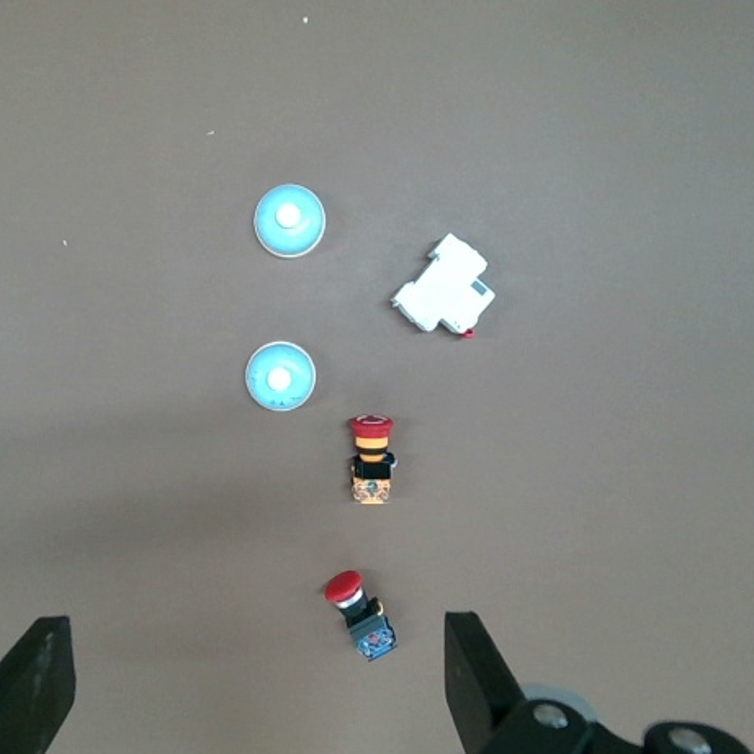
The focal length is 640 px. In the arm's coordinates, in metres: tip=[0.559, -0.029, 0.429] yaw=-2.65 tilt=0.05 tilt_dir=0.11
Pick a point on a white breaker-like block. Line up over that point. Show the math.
White breaker-like block: pixel (450, 295)
Going straight down, the gripper lands at: (306, 413)
Offset right in the picture ≈ 0.126 m
Offset up in the picture ≈ 0.107 m
Picture right, in the arm's axes = (cos(yaw), sin(yaw)) = (cos(-2.65), sin(-2.65)) = (-0.882, -0.472)
Picture up, in the arm's axes = (-sin(yaw), cos(yaw)) = (0.472, -0.882)
Move = offset right * picture right + offset up * picture up = 0.126 * (-0.882, -0.472) + 0.107 * (0.472, -0.882) = (-0.061, -0.154) m
Target = tip + move = (0.559, -0.029) + (-0.061, -0.154) = (0.498, -0.183) m
Length of the move = sqrt((-0.061)^2 + (-0.154)^2) = 0.166 m
Lined up already (within 0.02 m)? 0.166 >= 0.02, so no
